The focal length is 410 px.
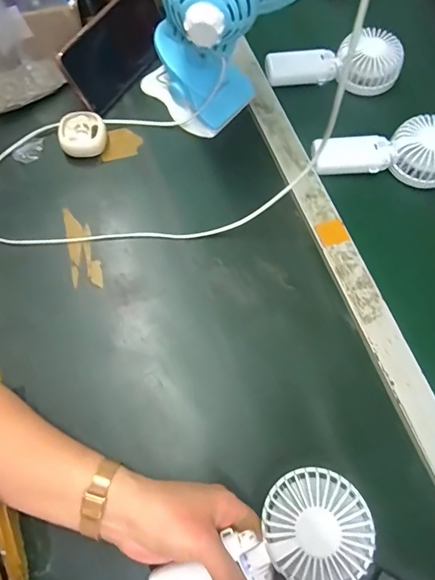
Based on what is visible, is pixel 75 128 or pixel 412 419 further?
pixel 75 128

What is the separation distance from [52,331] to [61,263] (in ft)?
0.256

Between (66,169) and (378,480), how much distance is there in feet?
1.586

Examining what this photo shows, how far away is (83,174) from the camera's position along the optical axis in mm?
496

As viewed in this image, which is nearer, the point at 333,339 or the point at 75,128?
the point at 333,339

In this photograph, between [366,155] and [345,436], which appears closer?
[345,436]

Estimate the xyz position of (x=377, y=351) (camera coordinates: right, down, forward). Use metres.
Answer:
(0.168, 0.065, 0.434)

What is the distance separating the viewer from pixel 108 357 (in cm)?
42.2

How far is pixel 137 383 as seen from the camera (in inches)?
16.36

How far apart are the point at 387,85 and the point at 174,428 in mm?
514

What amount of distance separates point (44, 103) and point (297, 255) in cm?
37.4

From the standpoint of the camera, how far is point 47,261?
45.2 centimetres

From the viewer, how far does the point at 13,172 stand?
49.4cm

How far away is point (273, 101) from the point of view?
545 millimetres

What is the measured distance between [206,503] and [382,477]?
7.06 inches

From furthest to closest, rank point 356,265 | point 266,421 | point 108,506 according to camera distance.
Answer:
point 356,265
point 266,421
point 108,506

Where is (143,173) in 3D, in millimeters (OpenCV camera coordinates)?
(-90, -142, 500)

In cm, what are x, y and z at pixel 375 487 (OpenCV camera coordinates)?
(15.2, 19.0, 39.6)

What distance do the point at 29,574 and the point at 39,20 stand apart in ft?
1.929

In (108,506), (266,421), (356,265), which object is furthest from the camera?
(356,265)

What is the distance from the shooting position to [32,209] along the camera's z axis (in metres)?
0.473

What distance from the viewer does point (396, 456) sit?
396mm

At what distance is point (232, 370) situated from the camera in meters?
0.419
